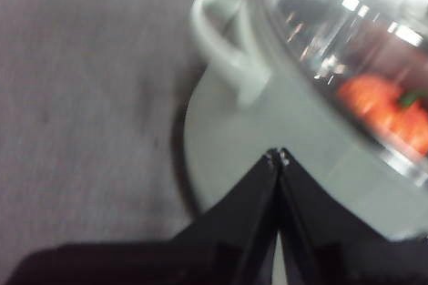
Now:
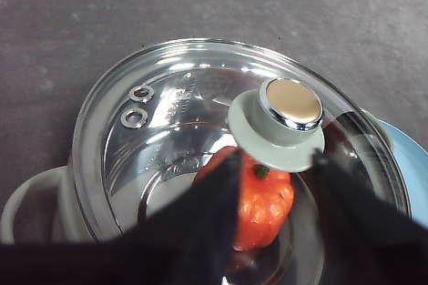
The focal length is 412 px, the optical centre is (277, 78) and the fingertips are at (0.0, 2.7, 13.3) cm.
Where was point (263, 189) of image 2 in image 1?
[399, 118]
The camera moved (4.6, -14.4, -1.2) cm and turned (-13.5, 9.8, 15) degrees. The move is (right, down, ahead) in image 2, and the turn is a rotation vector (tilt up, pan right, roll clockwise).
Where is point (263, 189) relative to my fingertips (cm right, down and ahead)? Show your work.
In image 1: (399, 118)
Lens distortion: small
With the camera's turn undone = (399, 118) rotated by (13.5, -9.8, -15) degrees = (320, -2)
Shift in y = -2 - 189 = -191 px
Pixels from centre = -2 - 78 = -80 px
Depth = (focal length * move down - pixels from centre * move ahead) / shift = (412 * (-14.4) - (-80) * (-1.2)) / (-191) = (-5932.8 - 96) / (-191) = -6028.8 / (-191) = 31.6 cm
Right of the camera = (x - centre x) * depth / focal length = (263 - 277) * 31.6 / 412 = -1.1 cm
Down from the camera = (y - centre y) * depth / focal length = (189 - 78) * 31.6 / 412 = 8.5 cm
Offset = (right, down, depth) - fingertips = (-1.1, 8.5, 31.6) - (0.0, 2.7, 13.3) = (-1.1, 5.8, 18.3) cm
Is that point where the fingertips would close? no
